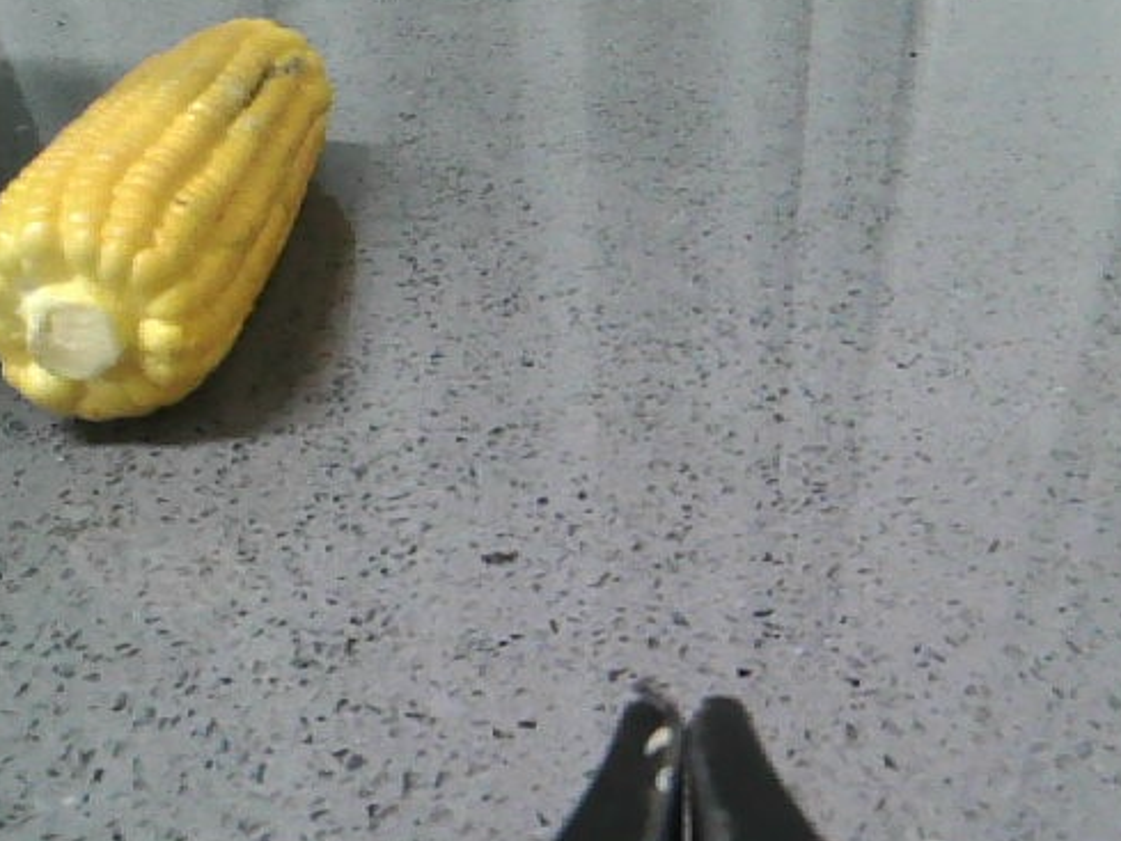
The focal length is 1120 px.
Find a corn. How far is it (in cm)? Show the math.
Pixel: (150, 209)
Endpoints: (71, 124), (253, 305)
Size in pixels = √((253 − 71)² + (305 − 124)²) = 257 px
Actual size ≈ 5.1 cm
Distance = focal length × actual size / size in pixels = 1120 × 5.1 / 257 = 22.2 cm
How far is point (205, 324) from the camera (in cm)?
21.2
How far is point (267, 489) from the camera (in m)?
0.212
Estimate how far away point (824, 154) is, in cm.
35.7
